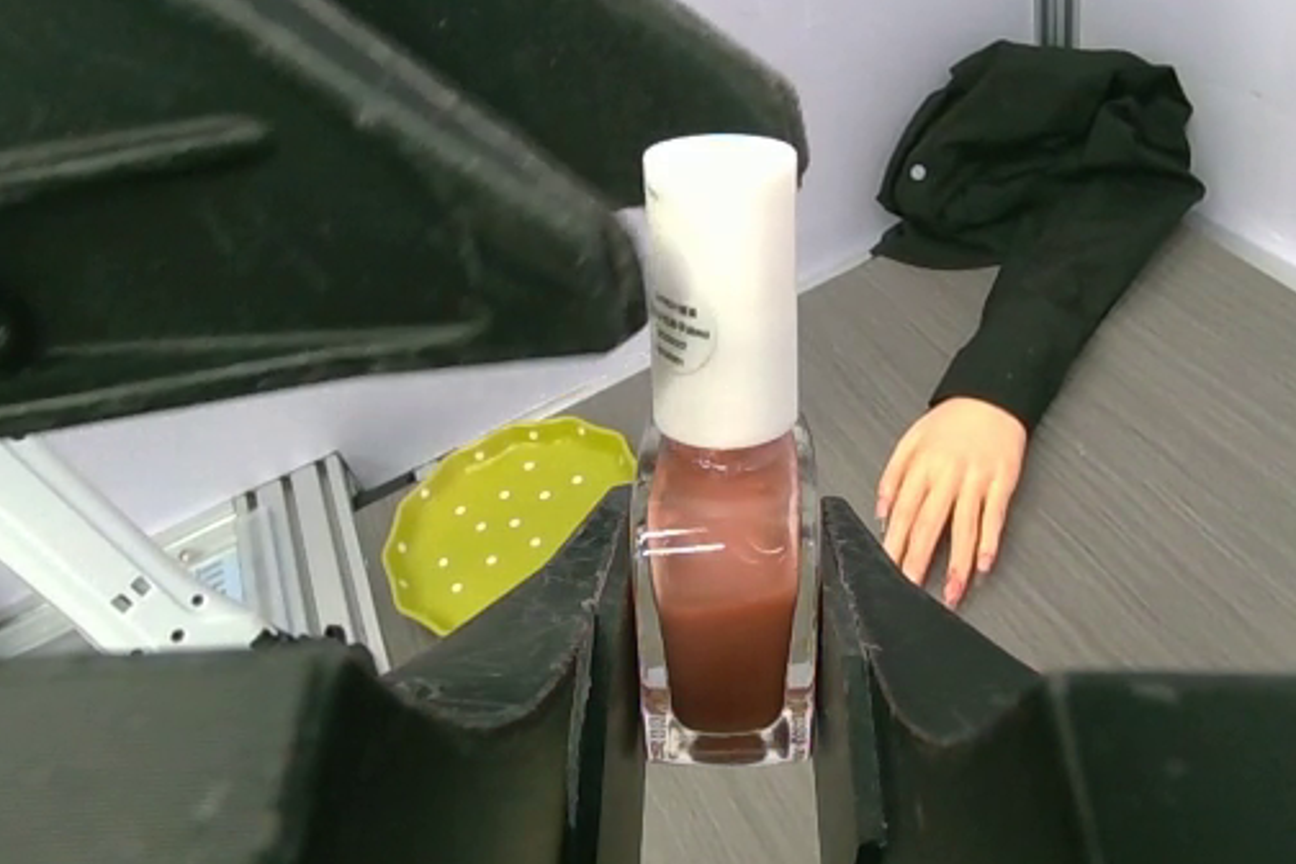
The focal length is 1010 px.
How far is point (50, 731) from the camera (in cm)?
3.2
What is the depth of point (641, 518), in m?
0.108
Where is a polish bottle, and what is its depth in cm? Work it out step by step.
Location: (726, 500)
Endpoints: (723, 135), (723, 765)
Span in the image = 765 − 135 = 630 px
Actual span ≈ 7.1 cm
Distance from the camera = focal length × actual span ÷ span in the image = 1010 × 7.1 ÷ 630 = 11.4 cm
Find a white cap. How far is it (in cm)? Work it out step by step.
Location: (718, 191)
Endpoints: (721, 135), (721, 448)
Span in the image = 448 − 135 = 313 px
Actual span ≈ 3.3 cm
Distance from the camera = focal length × actual span ÷ span in the image = 1010 × 3.3 ÷ 313 = 10.6 cm
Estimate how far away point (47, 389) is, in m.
0.104
